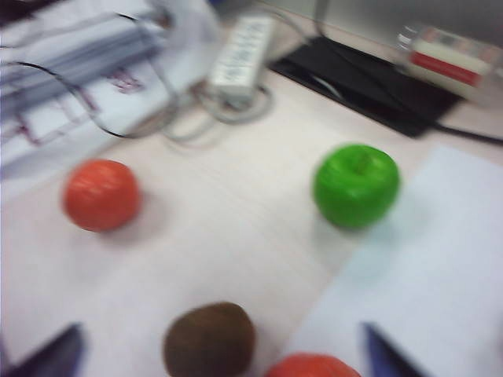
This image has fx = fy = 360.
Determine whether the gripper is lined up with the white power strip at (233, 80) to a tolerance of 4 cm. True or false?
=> false
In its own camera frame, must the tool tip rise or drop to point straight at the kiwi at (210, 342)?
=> For the fingers to point right at the kiwi at (210, 342), the wrist-cam view says move down.
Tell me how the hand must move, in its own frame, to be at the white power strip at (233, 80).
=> The fingertips will meet the white power strip at (233, 80) after a gripper-frame move of 3.0 cm to the left, 4.6 cm down and 41.7 cm forward.
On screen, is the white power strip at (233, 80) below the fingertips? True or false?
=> False.
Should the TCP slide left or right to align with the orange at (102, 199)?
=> For alignment with the orange at (102, 199), the direction of travel is left.
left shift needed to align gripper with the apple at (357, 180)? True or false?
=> false
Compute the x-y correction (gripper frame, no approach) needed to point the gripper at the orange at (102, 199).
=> The in-plane displacement from the gripper axis to the orange at (102, 199) amounts to 14.5 cm to the left and 11.1 cm down.
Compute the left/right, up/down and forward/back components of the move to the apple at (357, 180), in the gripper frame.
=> Measured from the fingertips in the tool frame, the apple at (357, 180) lies 9.2 cm to the right, 7.5 cm down and 20.7 cm forward.
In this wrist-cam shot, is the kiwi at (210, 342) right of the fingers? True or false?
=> false
